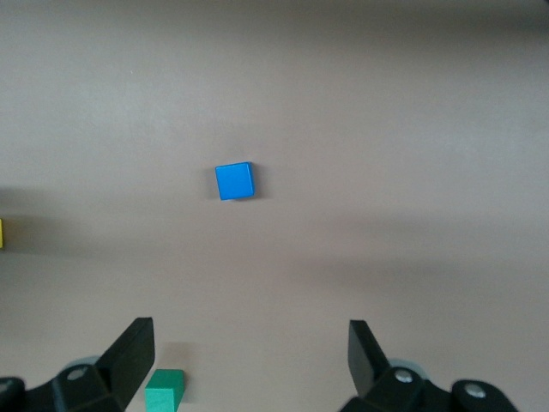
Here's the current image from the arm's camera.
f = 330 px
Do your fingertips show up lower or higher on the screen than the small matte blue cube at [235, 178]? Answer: The fingertips are lower in the 2D image.
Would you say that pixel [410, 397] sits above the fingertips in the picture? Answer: No.
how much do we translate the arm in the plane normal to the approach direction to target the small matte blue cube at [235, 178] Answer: Depth aside, aligning with the small matte blue cube at [235, 178] needs a move of 4.6 cm left and 6.5 cm up.
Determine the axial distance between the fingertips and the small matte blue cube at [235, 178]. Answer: The forward offset of the small matte blue cube at [235, 178] from the gripper's fingertips along the gripper's pointing direction is 32.7 cm.
